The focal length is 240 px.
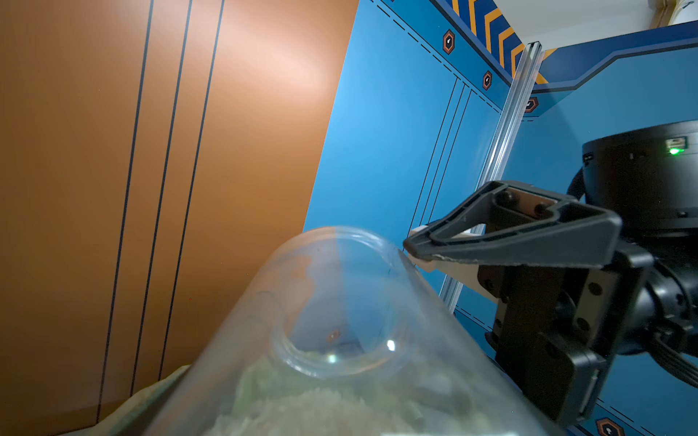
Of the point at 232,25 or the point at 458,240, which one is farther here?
the point at 232,25

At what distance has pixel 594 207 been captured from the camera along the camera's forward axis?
108mm

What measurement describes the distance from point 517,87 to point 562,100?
121mm

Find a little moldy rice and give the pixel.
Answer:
[302, 411]

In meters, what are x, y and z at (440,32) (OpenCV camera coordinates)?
(0.225, -0.382, 0.550)

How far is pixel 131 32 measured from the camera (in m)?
0.296

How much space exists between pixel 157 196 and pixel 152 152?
0.058 m

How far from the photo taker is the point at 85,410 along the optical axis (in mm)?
376

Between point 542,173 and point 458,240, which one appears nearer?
point 458,240

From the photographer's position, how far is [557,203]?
0.119m

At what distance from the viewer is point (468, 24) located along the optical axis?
588 millimetres

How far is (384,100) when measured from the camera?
519 mm

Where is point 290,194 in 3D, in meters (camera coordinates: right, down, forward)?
(-0.096, -0.033, 0.460)

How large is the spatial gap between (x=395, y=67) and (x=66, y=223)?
1.929 feet

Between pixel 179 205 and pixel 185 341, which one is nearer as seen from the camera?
pixel 179 205

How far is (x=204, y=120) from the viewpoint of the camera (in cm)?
35.9

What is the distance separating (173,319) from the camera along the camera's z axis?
0.410m

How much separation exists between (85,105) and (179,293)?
0.896 feet
